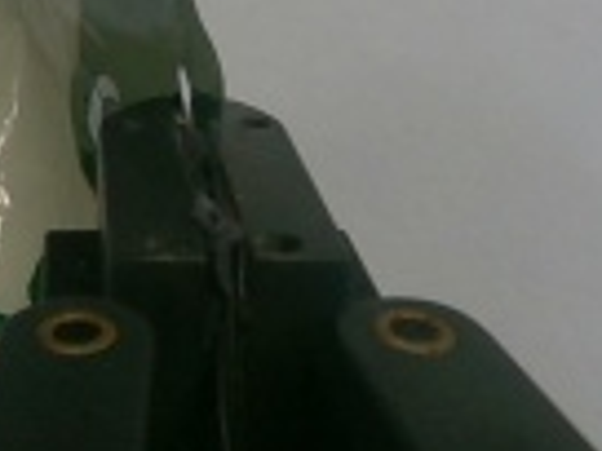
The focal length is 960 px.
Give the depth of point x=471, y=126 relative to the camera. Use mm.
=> 226
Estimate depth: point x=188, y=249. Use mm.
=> 85
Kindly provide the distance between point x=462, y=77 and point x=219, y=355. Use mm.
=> 159
